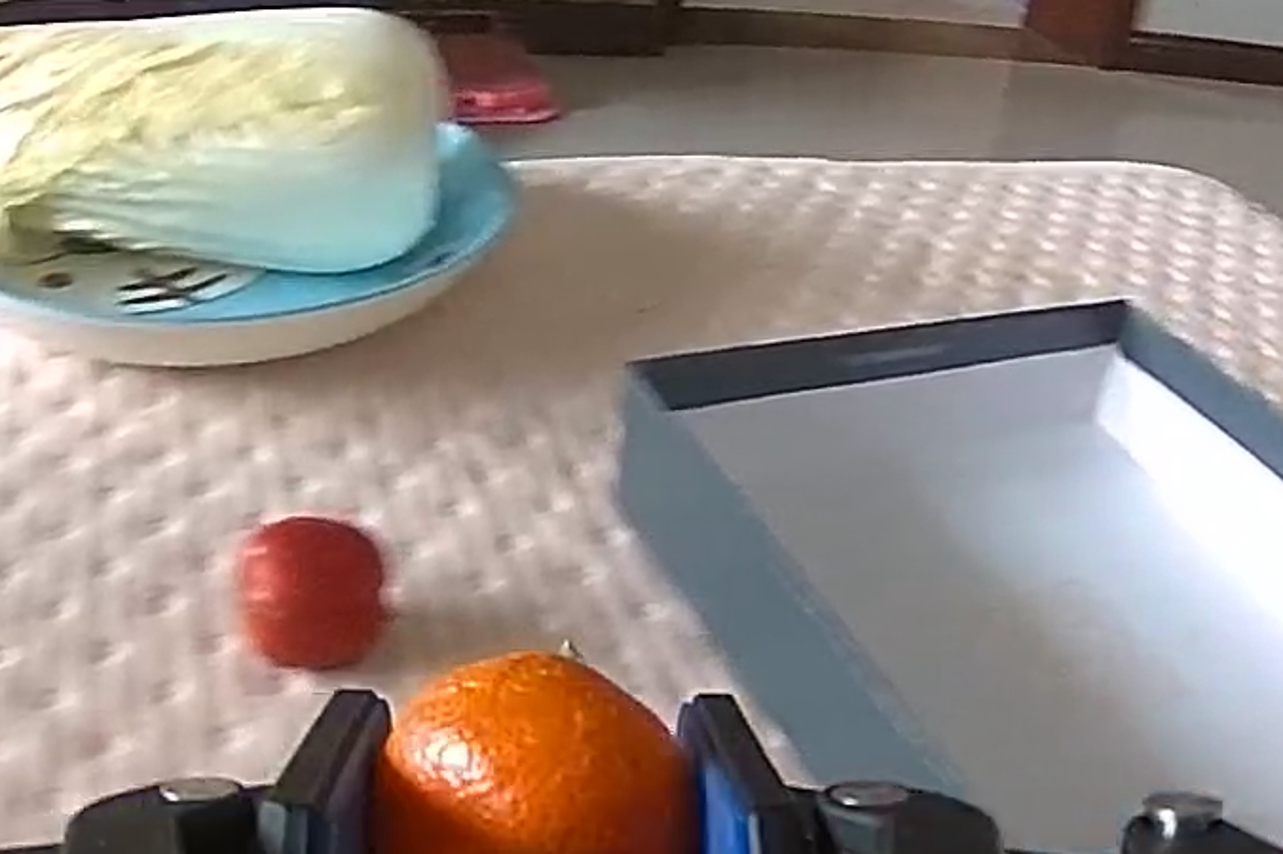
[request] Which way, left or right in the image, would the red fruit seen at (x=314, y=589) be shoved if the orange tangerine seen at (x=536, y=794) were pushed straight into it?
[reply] left
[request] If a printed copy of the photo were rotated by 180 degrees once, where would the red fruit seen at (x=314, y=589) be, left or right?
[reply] right
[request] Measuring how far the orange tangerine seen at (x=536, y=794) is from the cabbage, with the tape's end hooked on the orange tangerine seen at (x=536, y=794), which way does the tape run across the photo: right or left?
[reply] left
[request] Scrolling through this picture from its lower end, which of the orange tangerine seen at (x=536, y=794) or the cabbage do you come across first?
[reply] the orange tangerine
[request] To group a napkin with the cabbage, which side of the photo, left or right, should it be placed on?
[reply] left
